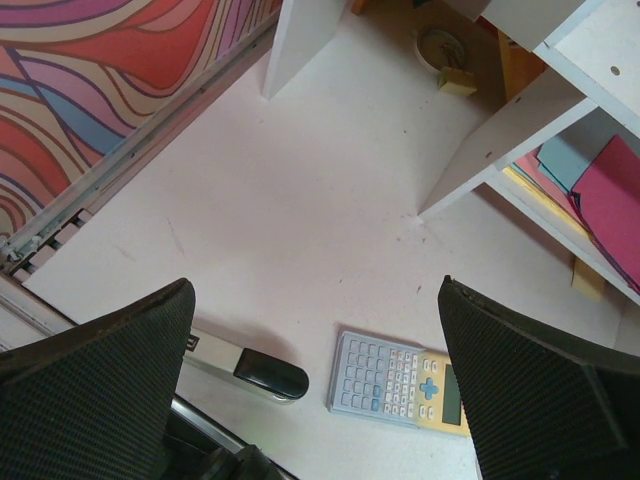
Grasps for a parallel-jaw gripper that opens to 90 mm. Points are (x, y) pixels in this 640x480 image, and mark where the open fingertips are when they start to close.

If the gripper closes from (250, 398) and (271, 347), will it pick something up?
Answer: Yes

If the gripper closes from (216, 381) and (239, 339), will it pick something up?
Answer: Yes

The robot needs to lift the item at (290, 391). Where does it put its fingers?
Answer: [[236, 393], [258, 341]]

